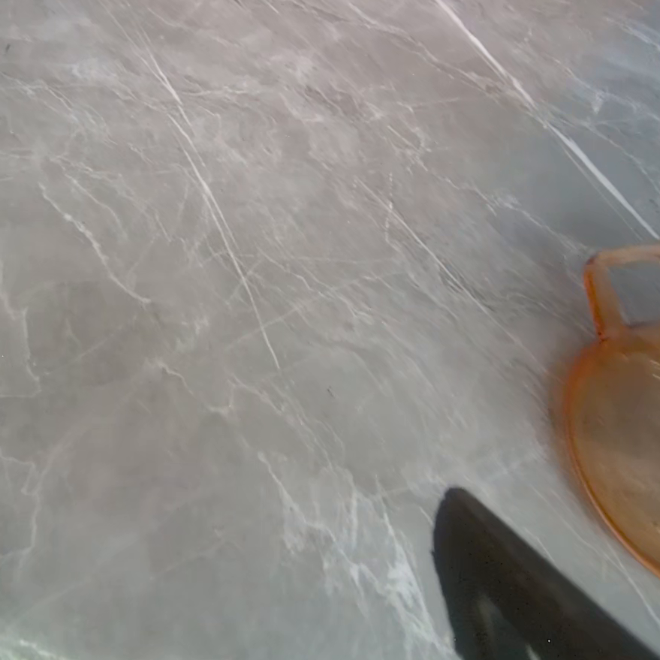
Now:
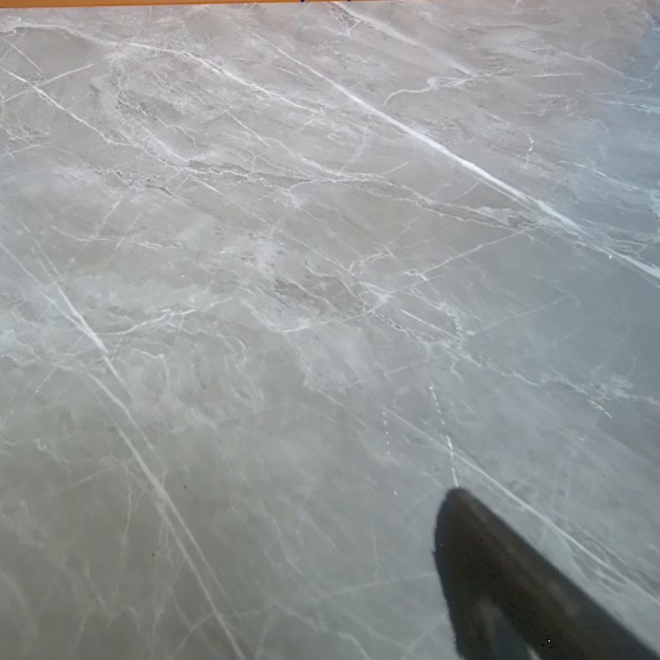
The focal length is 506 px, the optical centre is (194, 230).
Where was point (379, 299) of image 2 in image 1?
[375, 115]
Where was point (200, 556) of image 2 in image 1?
[225, 225]
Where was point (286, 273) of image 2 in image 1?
[315, 83]
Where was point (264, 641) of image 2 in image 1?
[254, 269]
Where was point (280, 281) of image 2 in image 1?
[309, 88]
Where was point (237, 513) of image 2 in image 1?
[251, 210]
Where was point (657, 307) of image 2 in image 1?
[558, 164]
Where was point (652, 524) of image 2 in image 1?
[491, 269]
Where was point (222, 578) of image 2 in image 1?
[236, 237]
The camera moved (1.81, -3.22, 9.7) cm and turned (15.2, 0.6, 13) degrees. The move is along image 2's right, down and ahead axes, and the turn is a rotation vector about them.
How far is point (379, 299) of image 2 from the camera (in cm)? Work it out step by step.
In image 1: (375, 115)
Lens distortion: small, but non-square pixels can throw off triangulation
Depth by eye ≈ 21.1 cm
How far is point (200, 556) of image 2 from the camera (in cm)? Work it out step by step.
In image 1: (225, 225)
Lens distortion: small, but non-square pixels can throw off triangulation
Depth by eye ≈ 15.6 cm
